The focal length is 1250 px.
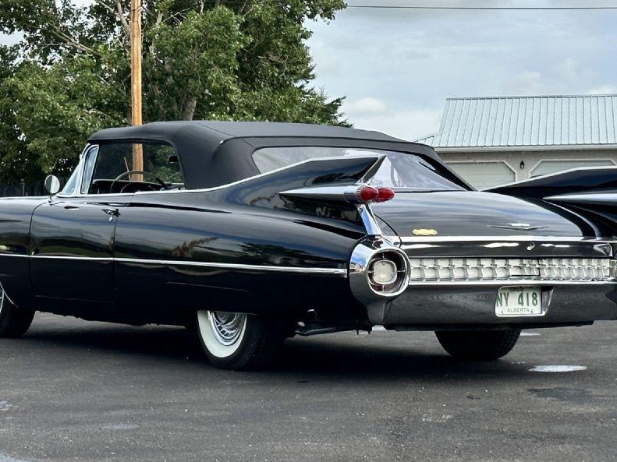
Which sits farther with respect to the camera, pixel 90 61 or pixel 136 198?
pixel 90 61

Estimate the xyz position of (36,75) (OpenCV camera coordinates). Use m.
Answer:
(-7.39, -4.21, 33.86)

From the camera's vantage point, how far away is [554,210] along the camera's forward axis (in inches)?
288

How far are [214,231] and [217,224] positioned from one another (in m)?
0.05

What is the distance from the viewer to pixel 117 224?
7819 mm

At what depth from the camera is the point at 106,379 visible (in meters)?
7.22

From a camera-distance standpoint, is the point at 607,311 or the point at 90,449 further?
the point at 607,311

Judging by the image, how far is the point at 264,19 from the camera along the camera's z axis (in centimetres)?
3656

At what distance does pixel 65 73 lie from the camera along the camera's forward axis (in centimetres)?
3508

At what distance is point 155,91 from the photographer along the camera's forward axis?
34358 millimetres

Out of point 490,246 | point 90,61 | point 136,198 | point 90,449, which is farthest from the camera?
point 90,61

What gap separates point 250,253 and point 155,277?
0.85 m

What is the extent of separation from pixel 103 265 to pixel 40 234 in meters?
0.85

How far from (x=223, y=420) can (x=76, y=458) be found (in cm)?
101

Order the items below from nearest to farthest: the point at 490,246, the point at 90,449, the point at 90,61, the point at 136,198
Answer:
the point at 90,449 < the point at 490,246 < the point at 136,198 < the point at 90,61

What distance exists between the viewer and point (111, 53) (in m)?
34.1

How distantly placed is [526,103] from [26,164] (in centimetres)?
1551

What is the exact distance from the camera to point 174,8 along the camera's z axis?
37.6m

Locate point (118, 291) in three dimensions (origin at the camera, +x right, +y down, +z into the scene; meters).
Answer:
(-1.19, 0.38, 7.81)

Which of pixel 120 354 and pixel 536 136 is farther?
pixel 536 136

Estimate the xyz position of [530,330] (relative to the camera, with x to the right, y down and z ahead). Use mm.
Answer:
(1816, 819, 10225)

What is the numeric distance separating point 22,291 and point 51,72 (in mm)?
26305

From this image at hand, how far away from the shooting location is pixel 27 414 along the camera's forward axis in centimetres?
602
